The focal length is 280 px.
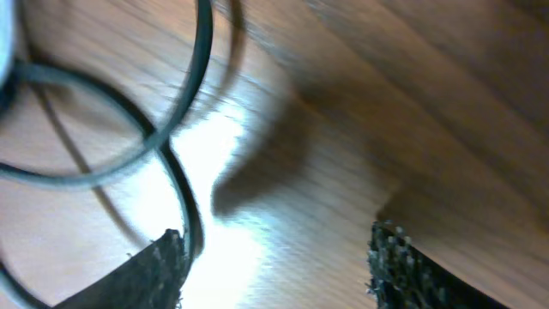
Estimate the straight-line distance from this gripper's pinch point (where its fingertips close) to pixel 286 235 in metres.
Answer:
0.012

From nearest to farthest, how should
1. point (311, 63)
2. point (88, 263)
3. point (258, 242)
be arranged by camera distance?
point (311, 63)
point (258, 242)
point (88, 263)

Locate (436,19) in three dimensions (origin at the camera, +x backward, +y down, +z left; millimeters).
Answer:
(-74, -36, -44)

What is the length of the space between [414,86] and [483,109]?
21 millimetres

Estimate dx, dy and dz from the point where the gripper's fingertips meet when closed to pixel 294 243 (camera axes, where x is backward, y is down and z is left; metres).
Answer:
(-0.010, -0.001, -0.009)

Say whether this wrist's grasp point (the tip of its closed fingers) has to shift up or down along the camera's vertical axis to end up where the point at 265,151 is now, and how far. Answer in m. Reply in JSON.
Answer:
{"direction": "up", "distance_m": 0.035}

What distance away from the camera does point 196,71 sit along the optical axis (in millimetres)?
89

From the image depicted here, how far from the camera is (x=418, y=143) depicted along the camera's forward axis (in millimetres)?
85

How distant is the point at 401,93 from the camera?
0.081 meters

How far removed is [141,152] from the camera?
103 millimetres

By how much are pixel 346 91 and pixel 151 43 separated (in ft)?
0.207

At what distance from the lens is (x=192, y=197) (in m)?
0.106

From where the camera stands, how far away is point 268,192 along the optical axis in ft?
0.327

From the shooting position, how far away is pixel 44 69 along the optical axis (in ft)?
0.321

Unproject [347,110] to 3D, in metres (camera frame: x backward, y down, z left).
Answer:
(-0.085, -0.013, -0.023)

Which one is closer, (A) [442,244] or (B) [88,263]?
(A) [442,244]

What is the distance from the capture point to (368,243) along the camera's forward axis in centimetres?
10.0

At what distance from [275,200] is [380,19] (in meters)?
0.065

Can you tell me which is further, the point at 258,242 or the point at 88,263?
the point at 88,263

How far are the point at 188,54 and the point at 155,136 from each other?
32 mm

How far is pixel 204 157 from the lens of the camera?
0.325ft

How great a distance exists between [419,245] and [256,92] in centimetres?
7.7

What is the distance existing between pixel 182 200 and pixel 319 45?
7.4 cm

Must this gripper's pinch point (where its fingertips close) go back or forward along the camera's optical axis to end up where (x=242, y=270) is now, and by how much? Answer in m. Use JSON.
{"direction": "forward", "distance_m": 0.019}

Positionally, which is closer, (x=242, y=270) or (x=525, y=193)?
(x=525, y=193)

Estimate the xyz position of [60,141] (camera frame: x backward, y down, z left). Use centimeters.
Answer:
(-10.7, -0.5, 8.2)

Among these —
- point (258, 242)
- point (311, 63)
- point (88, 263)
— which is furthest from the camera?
point (88, 263)
